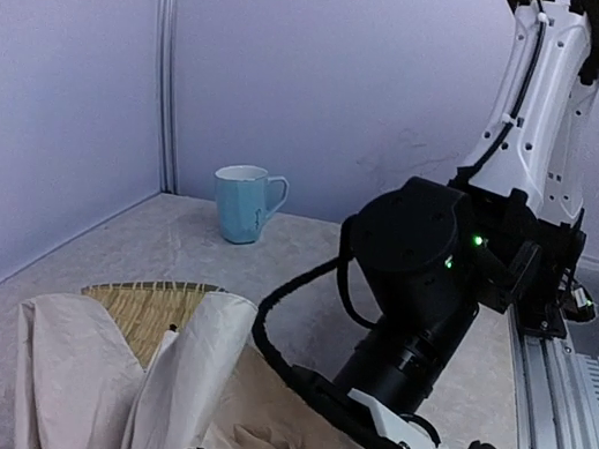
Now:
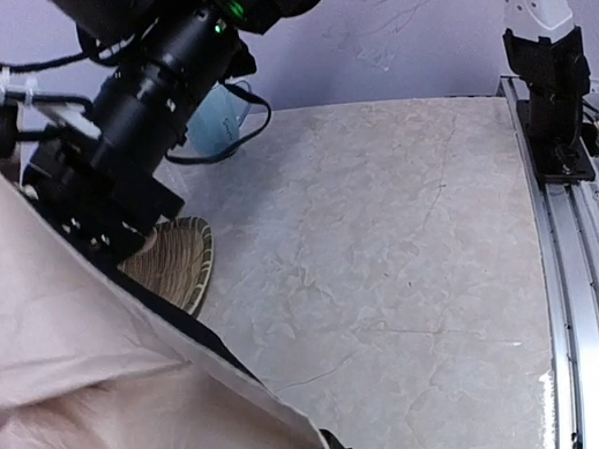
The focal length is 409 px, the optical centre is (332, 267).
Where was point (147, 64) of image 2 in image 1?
moved
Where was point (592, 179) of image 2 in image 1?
[563, 337]
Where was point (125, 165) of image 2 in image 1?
moved
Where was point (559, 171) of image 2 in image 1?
[537, 326]
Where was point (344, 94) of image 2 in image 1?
hidden
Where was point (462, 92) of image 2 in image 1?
hidden
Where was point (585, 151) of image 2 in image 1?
[561, 315]
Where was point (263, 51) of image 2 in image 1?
[299, 158]
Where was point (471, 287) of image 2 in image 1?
[456, 406]
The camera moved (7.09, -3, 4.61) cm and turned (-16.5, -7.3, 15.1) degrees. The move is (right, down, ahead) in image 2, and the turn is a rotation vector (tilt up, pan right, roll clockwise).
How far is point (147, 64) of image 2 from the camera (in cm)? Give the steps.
In image 1: it moved, so can't triangulate
Depth ≈ 19.3 cm
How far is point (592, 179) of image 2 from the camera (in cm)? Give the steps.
In image 1: (563, 337)
Lens distortion: too large to triangulate
Depth ≈ 37.4 cm
